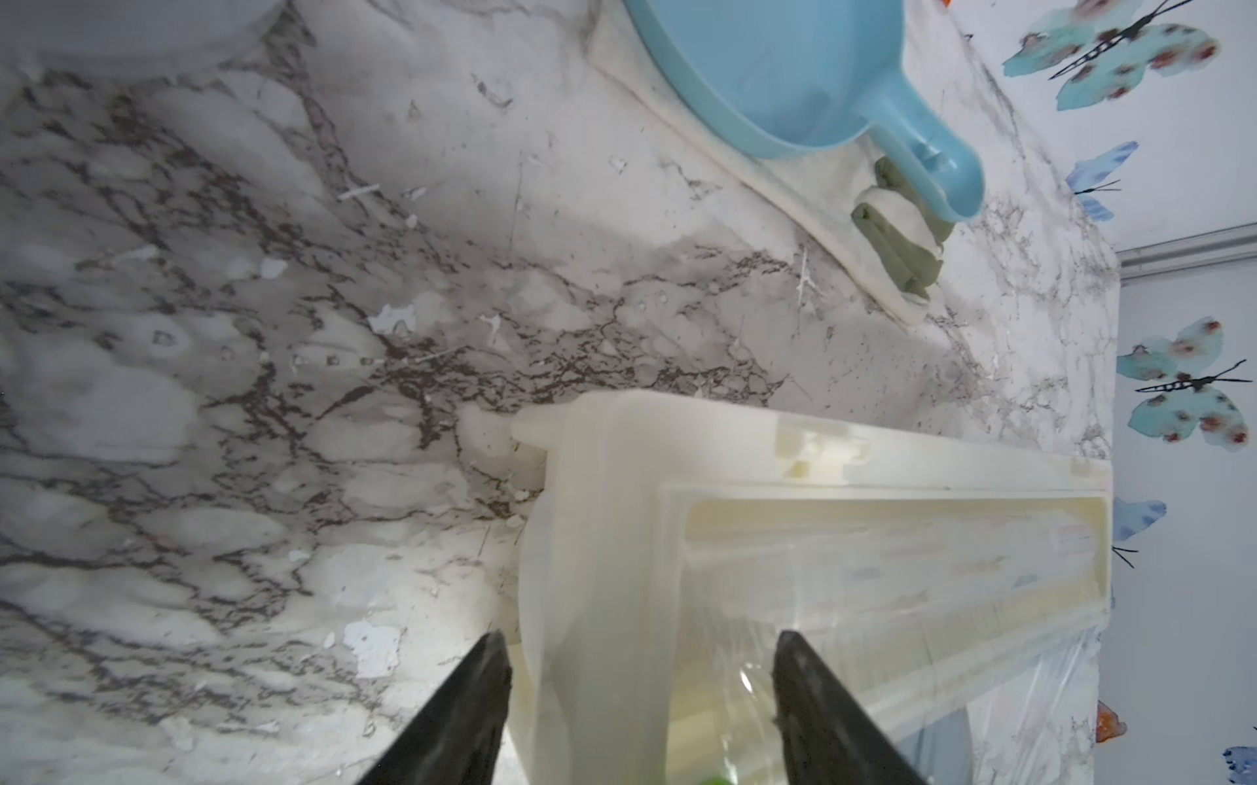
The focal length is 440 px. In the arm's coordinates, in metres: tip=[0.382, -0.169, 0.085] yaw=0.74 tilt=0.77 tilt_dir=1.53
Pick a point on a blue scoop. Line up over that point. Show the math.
Blue scoop: pixel (787, 72)
Spot straight below the gripper: (523, 565)
Offset right in the picture ≈ 0.120 m
Offset up in the picture ≈ 0.201 m
Picture right, in the arm's axes = (cos(yaw), sin(yaw)) = (cos(0.74), sin(0.74)) = (0.738, 0.674)
Picture up, in the arm's axes = (-sin(yaw), cos(yaw)) = (-0.674, 0.738)
Move = offset right × picture right + offset up × picture up = 0.120 × (0.738, 0.674) + 0.201 × (-0.674, 0.738) = (-0.047, 0.229) m
New position = tip + move = (0.382, -0.169) + (-0.047, 0.229) = (0.335, 0.060) m
Distance to move = √((-0.047)² + 0.229²) = 0.234 m
Lined up already (within 0.02 m)? 0.234 ≥ 0.02, so no
